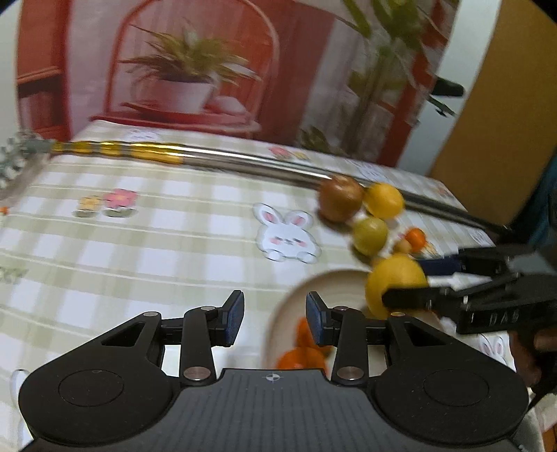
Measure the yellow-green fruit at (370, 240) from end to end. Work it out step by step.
Actual size ≈ 4.7 cm
Endpoints: (370, 217), (370, 256)
Apparent size = 256 - 217 = 39 px
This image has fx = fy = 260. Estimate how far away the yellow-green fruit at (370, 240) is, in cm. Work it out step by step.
Depth = focal length * actual size / apparent size = 260 * 4.7 / 39 = 31.3 cm
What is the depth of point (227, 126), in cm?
64.2
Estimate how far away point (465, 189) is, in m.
0.605
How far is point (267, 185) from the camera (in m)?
0.375
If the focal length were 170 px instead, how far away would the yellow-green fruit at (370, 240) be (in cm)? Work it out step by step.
Depth = focal length * actual size / apparent size = 170 * 4.7 / 39 = 20.5 cm
